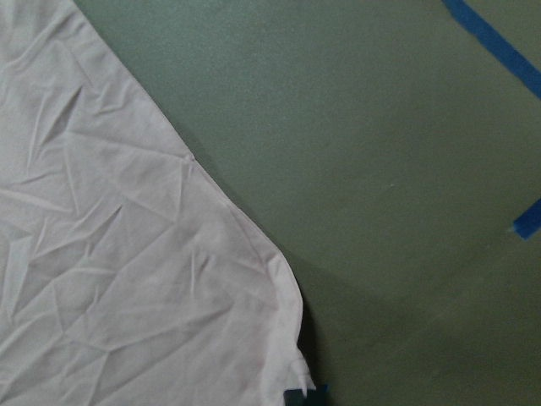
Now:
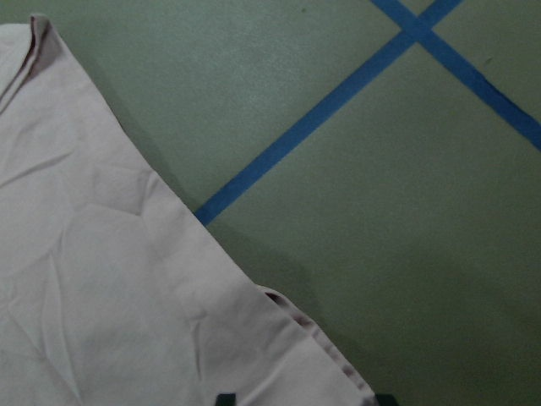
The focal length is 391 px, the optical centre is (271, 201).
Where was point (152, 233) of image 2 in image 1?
out of view
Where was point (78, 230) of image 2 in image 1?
out of view
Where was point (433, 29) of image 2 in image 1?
out of view
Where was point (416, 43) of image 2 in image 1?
out of view
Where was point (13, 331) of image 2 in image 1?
out of view
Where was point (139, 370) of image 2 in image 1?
out of view
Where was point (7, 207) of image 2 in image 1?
out of view
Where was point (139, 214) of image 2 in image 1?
out of view
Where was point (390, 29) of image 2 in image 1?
out of view
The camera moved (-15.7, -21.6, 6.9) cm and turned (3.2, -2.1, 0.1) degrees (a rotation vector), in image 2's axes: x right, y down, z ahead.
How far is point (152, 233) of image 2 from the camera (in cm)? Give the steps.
Same point in image 1: out of view, so can't triangulate
Estimated depth ≈ 21.0 cm
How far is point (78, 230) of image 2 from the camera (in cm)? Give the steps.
Same point in image 1: out of view, so can't triangulate
Estimated depth ≈ 21.5 cm
